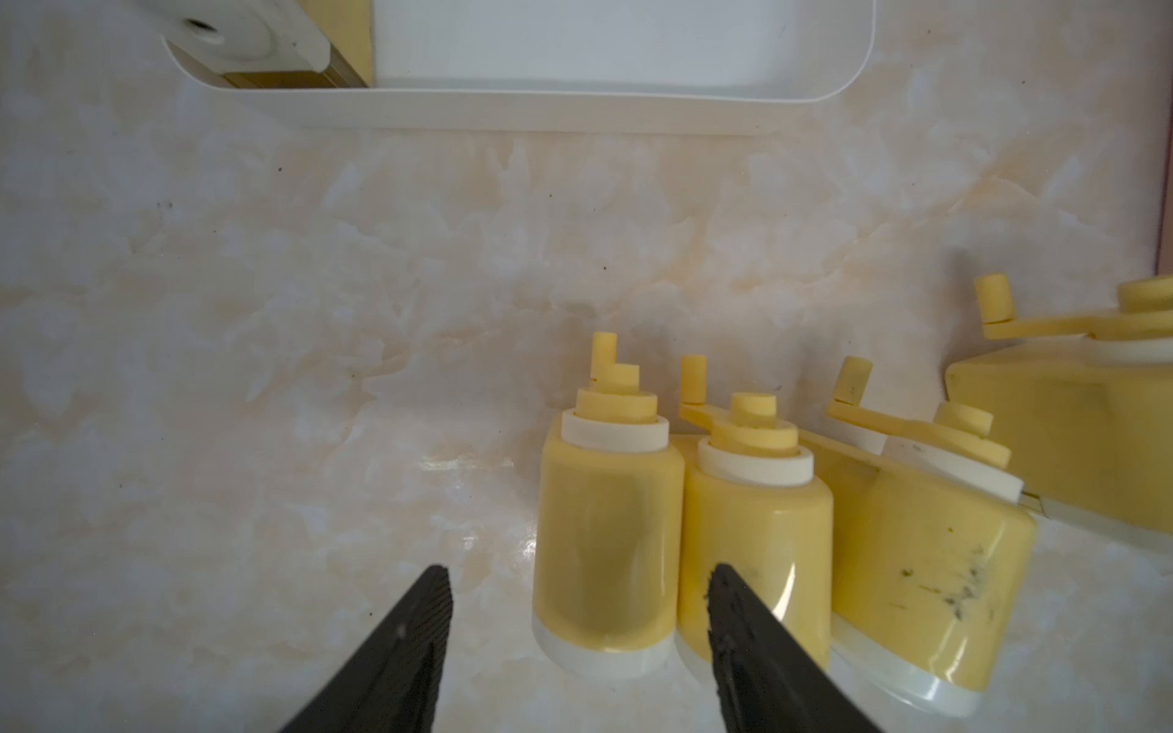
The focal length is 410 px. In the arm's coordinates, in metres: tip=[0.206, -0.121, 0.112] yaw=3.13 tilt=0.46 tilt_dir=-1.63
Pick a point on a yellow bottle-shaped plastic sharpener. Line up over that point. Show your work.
Yellow bottle-shaped plastic sharpener: pixel (613, 469)
Where the gripper would land: (580, 548)
Gap right in the image: about 0.009 m
Gap up in the image: about 0.021 m
Image right, in the arm's axes = (cos(yaw), sin(yaw)) = (cos(3.13), sin(3.13)) = (-1.000, 0.012)
Image up, in the arm's axes = (-sin(yaw), cos(yaw)) = (-0.012, -1.000)
Move = gap right * image right + gap up * image up = 0.009 * (-1.000, 0.012) + 0.021 * (-0.012, -1.000) = (-0.009, -0.021) m
New position = tip + move = (0.206, -0.121) + (-0.009, -0.021) = (0.197, -0.142) m
Length of the move = sqrt((-0.009)^2 + (-0.021)^2) = 0.023 m
Lined up before moving (within 0.02 m)? 0.023 >= 0.02, so no
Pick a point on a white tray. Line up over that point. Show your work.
White tray: pixel (478, 65)
Where the gripper would land: (580, 548)
Gap right in the image: about -0.045 m
Gap up in the image: about 0.176 m
Image right, in the arm's axes = (cos(yaw), sin(yaw)) = (cos(3.13), sin(3.13)) = (-1.000, 0.012)
Image up, in the arm's axes = (-sin(yaw), cos(yaw)) = (-0.012, -1.000)
Move = gap right * image right + gap up * image up = -0.045 * (-1.000, 0.012) + 0.176 * (-0.012, -1.000) = (0.043, -0.177) m
New position = tip + move = (0.206, -0.121) + (0.043, -0.177) = (0.249, -0.298) m
Length of the move = sqrt(0.043^2 + (-0.177)^2) = 0.182 m
Lined up before moving (within 0.02 m)? 0.182 >= 0.02, so no
